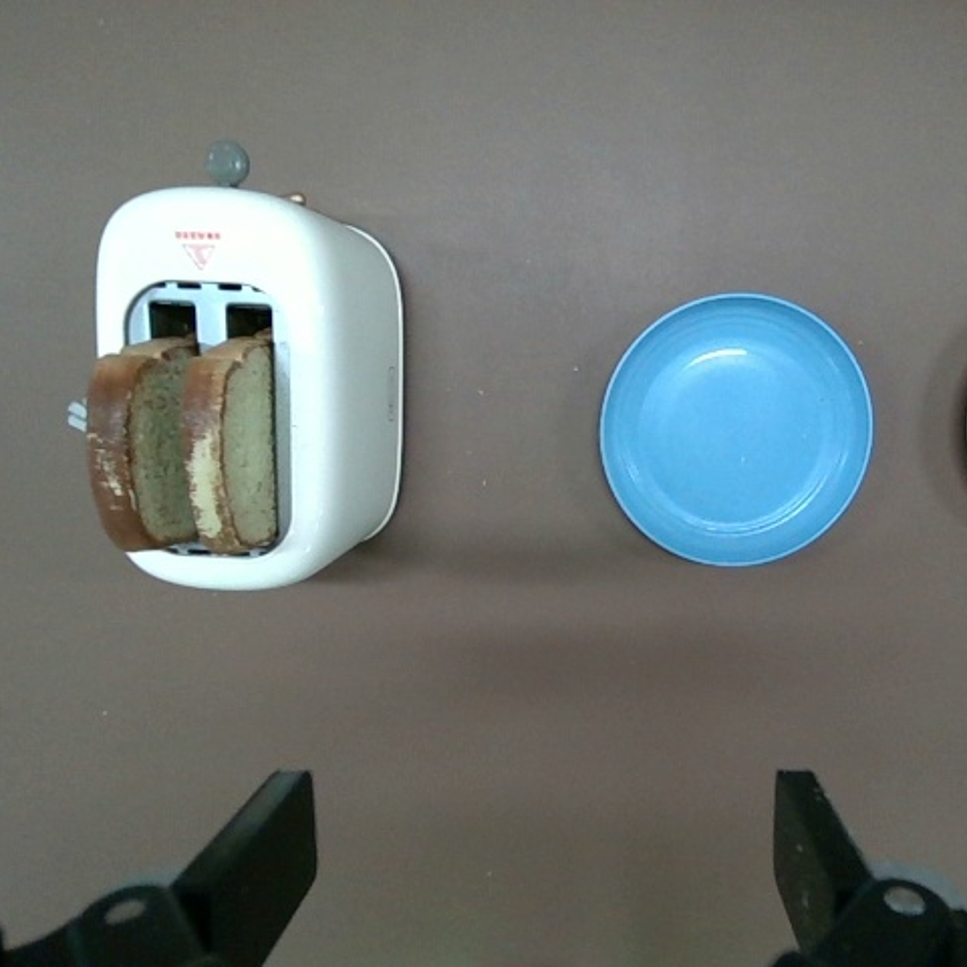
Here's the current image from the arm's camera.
### To bring the white toaster and the gripper together by moving only the white toaster, which way should it go in the camera view: right or left?
Right.

### If the white toaster were moved across to the opposite side of the gripper, which way would it go in the image, left or right?
Right.

### If someone blew on the blue plate located at x=736, y=428 from the side facing the middle of the photo, which way would it drift in the image, right or left?
Right.

### Which border of the image, right or left, is nearer to the blue plate located at x=736, y=428?
Right.

